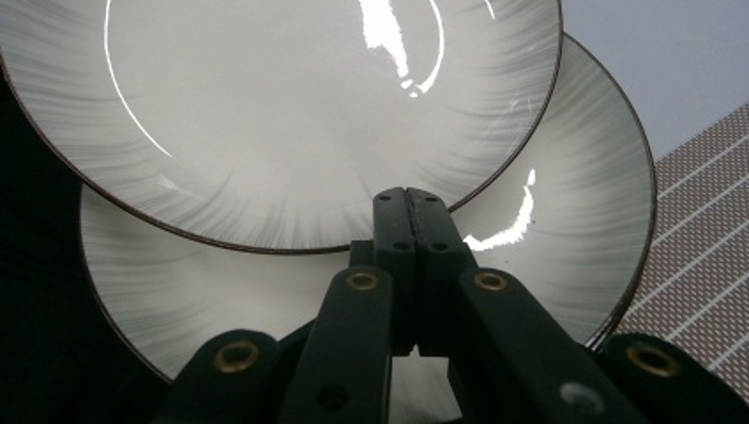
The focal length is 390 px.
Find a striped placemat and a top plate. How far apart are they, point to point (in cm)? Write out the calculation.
Striped placemat: pixel (689, 304), depth ≈ 13.0 cm
Top plate: pixel (237, 113), depth ≈ 15.9 cm
Gap in the image plane ≈ 18.0 cm
Depth gap = 15.9 - 13.0 = 2.9 cm
Straight-line distance = √(gap in the image plane² + depth gap²) = √(18.0² + 2.9²) = 18.2 cm
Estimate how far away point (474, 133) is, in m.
0.149
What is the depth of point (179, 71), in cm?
15.4
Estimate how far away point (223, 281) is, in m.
0.121
